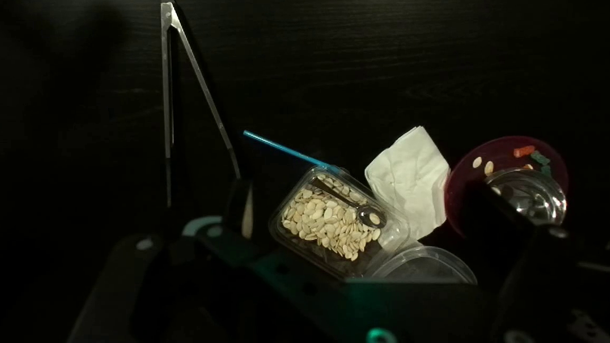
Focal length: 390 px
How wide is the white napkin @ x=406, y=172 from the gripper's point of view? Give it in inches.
4.2 inches.

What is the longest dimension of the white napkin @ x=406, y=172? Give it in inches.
5.9 inches.

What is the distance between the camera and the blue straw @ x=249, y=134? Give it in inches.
23.1 inches.

